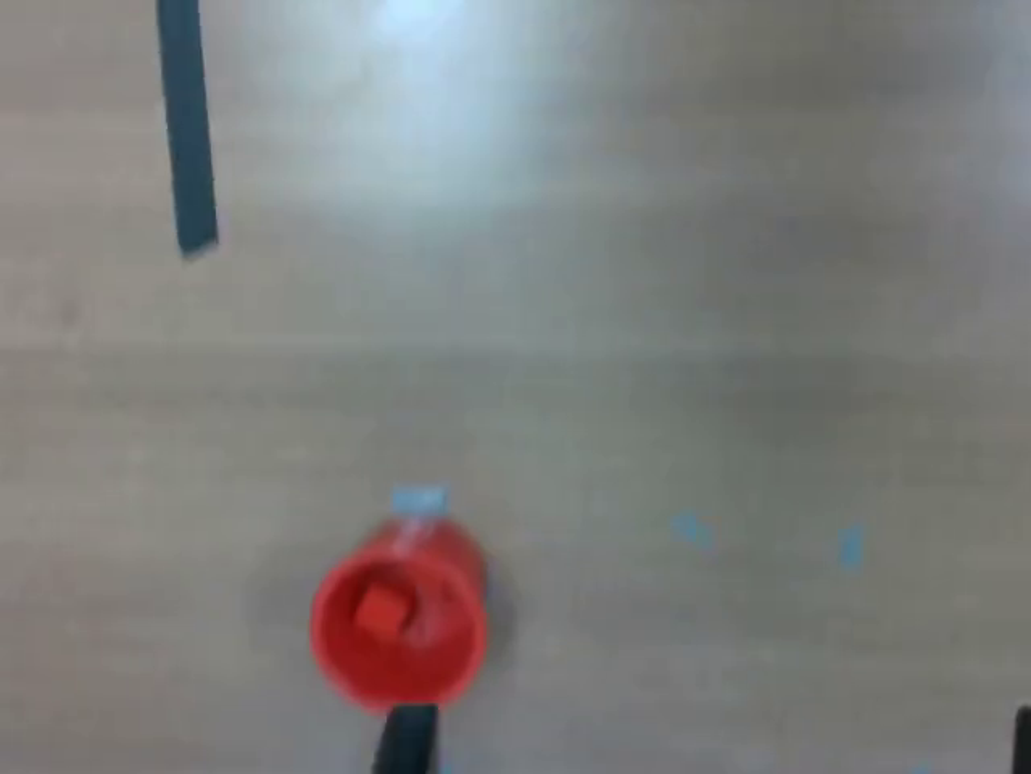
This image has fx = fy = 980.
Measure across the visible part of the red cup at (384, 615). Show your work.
Real size: about 9.4 cm
Opposite edges: (311, 615), (487, 615)
Apparent size = 487 - 311 = 176 px
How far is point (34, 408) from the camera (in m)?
0.590
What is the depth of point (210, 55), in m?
0.534
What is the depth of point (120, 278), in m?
0.568
